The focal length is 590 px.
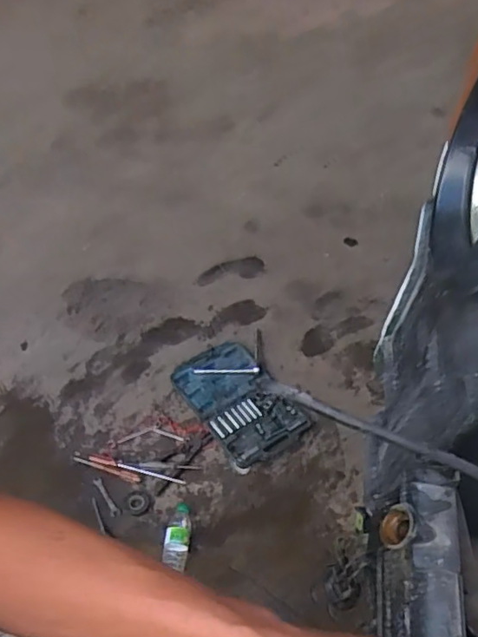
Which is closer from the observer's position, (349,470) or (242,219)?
(349,470)

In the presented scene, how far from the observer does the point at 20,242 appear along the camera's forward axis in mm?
1924

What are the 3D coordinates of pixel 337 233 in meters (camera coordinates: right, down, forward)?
(0.316, -0.247, 1.952)

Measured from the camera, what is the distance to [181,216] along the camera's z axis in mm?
1966

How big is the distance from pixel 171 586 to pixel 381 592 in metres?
0.51

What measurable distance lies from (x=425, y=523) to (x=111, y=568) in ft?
1.00

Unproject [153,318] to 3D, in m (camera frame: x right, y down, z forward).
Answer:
(-0.246, 0.014, 1.755)

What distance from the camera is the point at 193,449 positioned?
4.918 feet

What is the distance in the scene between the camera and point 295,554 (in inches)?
53.03

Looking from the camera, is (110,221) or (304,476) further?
(110,221)

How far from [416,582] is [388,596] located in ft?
0.98

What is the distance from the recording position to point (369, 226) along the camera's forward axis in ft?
6.61

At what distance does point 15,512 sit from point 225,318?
1.44m

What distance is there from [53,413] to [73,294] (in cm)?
42.1

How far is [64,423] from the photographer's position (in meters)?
1.55

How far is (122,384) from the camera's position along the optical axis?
5.248 ft

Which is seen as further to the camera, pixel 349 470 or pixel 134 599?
pixel 349 470

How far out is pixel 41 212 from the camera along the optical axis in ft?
6.39

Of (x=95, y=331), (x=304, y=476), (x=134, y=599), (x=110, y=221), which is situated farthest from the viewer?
(x=110, y=221)

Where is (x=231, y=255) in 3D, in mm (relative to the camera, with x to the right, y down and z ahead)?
(-22, -175, 1915)

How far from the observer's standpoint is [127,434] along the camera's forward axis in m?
1.54

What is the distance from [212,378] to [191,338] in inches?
7.24

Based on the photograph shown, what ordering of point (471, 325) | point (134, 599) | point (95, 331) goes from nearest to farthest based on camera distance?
point (134, 599) → point (471, 325) → point (95, 331)
